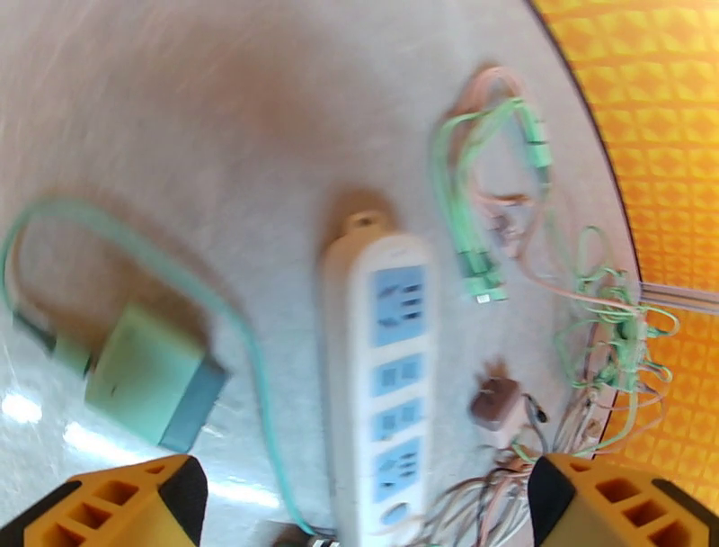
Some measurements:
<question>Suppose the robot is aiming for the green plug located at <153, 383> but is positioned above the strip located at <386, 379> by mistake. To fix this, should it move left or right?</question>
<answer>Left</answer>
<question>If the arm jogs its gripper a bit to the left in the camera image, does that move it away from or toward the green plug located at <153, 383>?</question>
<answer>Toward</answer>
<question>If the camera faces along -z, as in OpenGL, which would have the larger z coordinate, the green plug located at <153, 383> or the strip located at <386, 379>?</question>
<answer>The green plug</answer>
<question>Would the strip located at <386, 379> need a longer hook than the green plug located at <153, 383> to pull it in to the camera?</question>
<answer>Yes</answer>
